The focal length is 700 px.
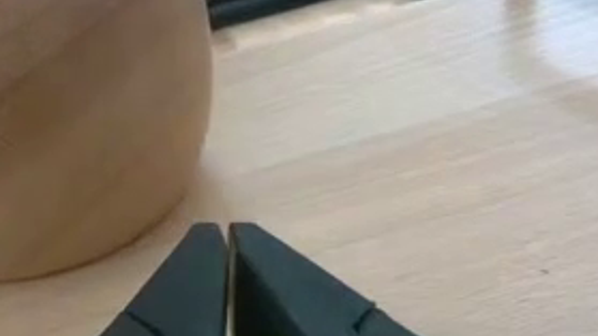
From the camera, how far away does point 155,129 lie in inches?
5.43

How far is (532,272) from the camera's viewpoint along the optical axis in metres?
0.128

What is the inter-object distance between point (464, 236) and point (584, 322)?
0.028 m

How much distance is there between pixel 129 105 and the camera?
0.130 metres

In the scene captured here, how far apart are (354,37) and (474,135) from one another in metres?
0.075

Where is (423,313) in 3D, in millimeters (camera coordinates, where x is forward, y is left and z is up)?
(120, -19, -23)

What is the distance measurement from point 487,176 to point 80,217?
0.085m

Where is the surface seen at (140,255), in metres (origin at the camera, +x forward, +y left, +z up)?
(0.145, 0.034, -0.019)

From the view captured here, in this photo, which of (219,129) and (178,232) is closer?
(178,232)

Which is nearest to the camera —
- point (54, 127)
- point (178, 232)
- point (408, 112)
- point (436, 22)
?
point (54, 127)

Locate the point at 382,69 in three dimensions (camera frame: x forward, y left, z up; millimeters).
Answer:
(209, -23, 29)

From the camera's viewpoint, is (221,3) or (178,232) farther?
(221,3)

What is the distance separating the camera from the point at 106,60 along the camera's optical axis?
0.122 metres

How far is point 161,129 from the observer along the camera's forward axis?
0.459ft

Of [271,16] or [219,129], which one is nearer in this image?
[219,129]

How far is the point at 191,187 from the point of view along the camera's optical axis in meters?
0.164

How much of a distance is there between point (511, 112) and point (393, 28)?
0.221ft

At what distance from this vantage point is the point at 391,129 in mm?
177

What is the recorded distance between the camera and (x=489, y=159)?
161 mm

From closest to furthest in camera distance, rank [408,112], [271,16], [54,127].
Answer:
[54,127] → [408,112] → [271,16]

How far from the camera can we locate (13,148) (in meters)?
0.120

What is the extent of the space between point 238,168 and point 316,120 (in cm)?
2.8
